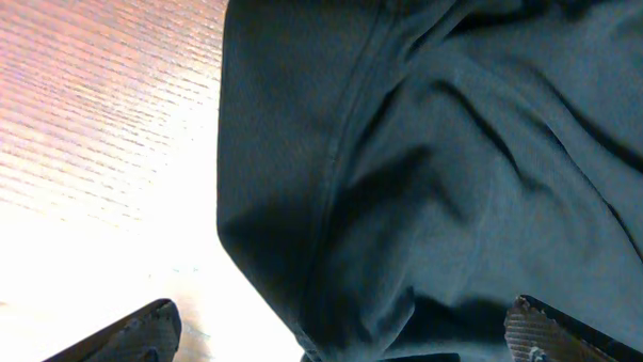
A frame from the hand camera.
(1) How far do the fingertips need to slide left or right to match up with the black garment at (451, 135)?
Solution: Right 0.062 m.
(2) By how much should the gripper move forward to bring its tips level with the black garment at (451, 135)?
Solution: 0.122 m.
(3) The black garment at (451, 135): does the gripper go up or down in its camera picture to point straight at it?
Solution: Up.
